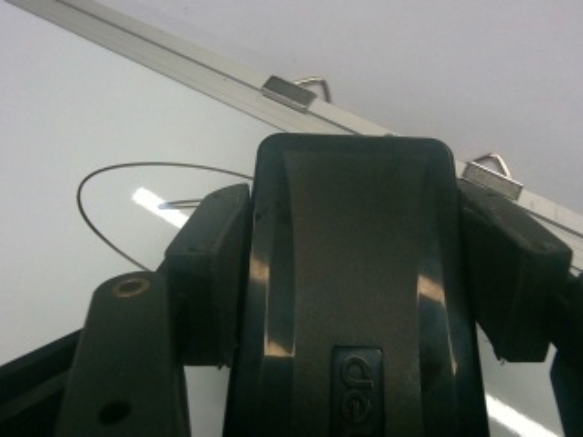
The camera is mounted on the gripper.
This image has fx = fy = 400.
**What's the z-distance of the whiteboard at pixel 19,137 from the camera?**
14.3 cm

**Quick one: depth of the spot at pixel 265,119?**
13.8 cm

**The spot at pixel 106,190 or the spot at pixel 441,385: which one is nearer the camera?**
the spot at pixel 441,385

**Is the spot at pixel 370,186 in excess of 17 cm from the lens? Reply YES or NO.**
NO

